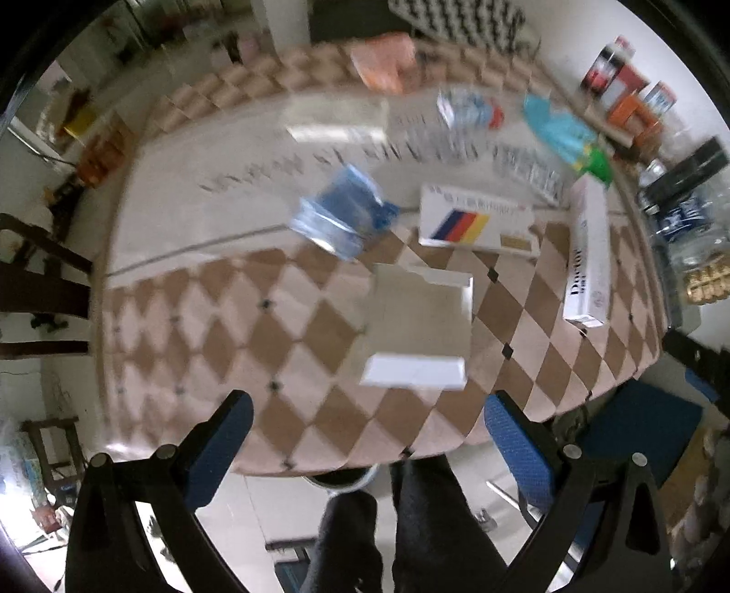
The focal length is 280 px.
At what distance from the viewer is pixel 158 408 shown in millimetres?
208

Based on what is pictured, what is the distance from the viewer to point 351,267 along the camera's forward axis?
0.237 metres

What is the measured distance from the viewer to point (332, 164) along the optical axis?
25.7cm

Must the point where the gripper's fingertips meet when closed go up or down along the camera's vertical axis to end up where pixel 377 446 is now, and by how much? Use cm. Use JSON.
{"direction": "down", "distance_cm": 8.0}

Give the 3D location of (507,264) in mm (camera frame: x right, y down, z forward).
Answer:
(137, -42, 237)

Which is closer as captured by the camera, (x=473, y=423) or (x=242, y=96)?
(x=473, y=423)

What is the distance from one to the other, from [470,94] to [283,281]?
1.200 feet

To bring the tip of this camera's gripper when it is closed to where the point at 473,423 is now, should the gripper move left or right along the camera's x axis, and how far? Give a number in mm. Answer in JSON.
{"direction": "right", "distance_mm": 96}

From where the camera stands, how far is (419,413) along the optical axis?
0.704 feet

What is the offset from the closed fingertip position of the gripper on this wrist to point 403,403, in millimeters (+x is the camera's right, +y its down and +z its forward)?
(32, 43, 86)

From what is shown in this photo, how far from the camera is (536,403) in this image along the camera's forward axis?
0.702ft

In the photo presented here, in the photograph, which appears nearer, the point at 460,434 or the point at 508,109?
the point at 460,434

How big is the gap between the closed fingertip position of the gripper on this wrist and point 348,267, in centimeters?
12.8

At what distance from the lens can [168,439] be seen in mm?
202

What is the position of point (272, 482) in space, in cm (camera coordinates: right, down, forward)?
(-35.4, 66.8, 86.5)

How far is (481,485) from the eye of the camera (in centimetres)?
87.3

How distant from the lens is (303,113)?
0.272 meters

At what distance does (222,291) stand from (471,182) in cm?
27.1

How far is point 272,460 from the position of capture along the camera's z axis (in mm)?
205

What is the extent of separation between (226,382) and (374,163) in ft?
0.840

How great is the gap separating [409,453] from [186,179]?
1.251ft

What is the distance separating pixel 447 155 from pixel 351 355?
0.765 ft

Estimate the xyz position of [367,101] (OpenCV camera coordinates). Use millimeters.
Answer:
(3, -262, 277)

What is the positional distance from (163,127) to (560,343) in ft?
2.067
